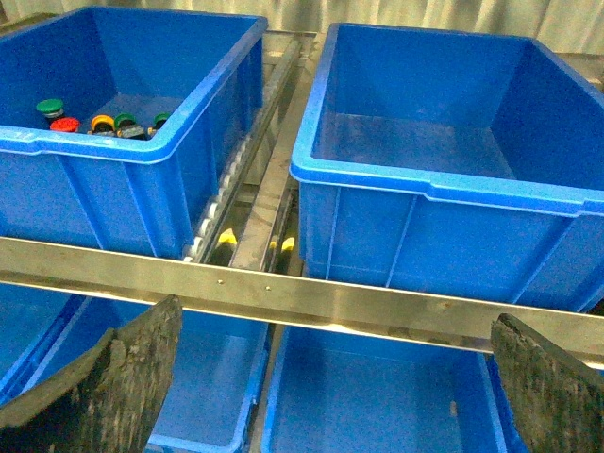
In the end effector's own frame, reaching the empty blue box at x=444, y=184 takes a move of 107 millimeters to the right, 49 millimeters down and 203 millimeters forward.
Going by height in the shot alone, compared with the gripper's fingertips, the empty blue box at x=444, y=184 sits higher.
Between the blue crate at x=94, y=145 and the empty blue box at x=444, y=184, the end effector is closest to the empty blue box.
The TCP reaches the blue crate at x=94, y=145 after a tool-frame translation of 189 millimeters to the left, 29 millimeters down and 243 millimeters forward.
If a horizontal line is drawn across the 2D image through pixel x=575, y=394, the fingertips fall above it.
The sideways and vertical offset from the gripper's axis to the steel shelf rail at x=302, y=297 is 8 millimeters to the left and 183 millimeters down.
